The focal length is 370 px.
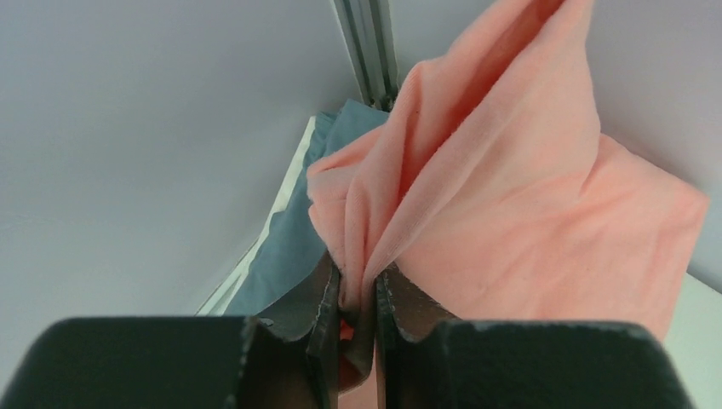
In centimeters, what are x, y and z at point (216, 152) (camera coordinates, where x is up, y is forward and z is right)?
(4.1, 26.8, -10.5)

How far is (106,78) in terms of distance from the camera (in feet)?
0.609

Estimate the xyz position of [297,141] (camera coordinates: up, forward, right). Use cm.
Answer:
(5.9, 32.3, -5.6)

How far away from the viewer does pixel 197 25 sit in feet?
0.660

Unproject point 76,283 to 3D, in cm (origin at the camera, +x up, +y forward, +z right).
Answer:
(-5.1, 25.3, -19.6)

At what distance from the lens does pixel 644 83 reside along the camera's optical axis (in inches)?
7.51

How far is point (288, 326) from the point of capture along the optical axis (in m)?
0.071

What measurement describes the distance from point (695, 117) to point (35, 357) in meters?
0.264

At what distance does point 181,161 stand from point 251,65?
8.0cm

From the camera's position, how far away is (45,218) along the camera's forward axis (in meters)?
0.208

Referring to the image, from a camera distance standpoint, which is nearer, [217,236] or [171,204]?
[171,204]

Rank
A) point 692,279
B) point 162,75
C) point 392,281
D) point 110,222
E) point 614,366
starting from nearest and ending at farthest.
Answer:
point 614,366, point 392,281, point 162,75, point 110,222, point 692,279

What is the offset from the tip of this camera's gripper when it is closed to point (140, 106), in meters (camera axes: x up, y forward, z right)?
(0.076, 0.058, -0.123)

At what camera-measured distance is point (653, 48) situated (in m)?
0.173

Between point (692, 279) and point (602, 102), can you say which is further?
point (692, 279)

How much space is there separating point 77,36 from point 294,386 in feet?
0.639

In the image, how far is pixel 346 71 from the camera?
310 millimetres

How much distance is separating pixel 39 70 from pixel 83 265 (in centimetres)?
13.7

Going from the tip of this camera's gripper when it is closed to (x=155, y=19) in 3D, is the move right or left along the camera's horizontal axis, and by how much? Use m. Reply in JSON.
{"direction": "left", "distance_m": 0.102}

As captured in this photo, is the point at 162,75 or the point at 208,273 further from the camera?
the point at 208,273

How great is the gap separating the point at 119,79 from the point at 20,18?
4.3 centimetres

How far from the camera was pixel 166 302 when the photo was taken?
0.339 meters

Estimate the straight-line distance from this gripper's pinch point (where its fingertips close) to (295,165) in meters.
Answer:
0.167

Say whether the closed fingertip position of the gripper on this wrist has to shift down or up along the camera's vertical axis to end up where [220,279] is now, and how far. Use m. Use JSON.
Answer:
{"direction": "down", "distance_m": 0.053}

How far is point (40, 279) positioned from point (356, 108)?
0.233 meters

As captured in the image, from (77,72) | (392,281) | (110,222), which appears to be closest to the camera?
(392,281)

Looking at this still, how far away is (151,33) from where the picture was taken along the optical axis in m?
0.187
